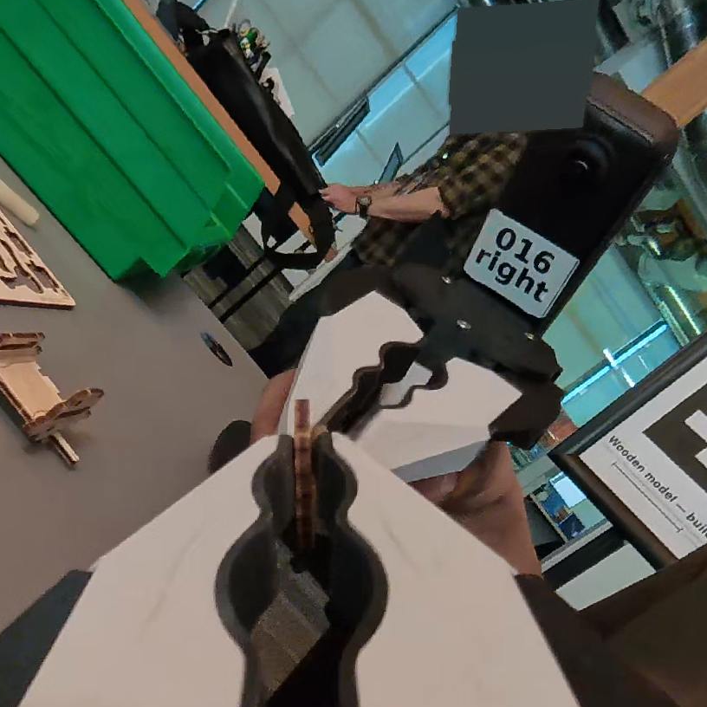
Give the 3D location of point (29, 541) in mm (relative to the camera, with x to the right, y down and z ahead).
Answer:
(-102, 59, 204)

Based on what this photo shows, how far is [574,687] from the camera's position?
74mm

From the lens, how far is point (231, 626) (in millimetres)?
80

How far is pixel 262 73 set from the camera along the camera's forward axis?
262.2 cm

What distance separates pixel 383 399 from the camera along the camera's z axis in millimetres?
257

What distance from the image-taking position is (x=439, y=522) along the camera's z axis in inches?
4.09

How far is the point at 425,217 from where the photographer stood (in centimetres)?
257.4

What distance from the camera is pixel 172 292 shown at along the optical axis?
0.559 meters

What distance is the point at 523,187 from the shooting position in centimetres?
27.7

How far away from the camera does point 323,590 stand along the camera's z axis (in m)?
0.345

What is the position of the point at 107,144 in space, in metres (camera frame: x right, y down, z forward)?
(-0.145, -0.114, 0.431)
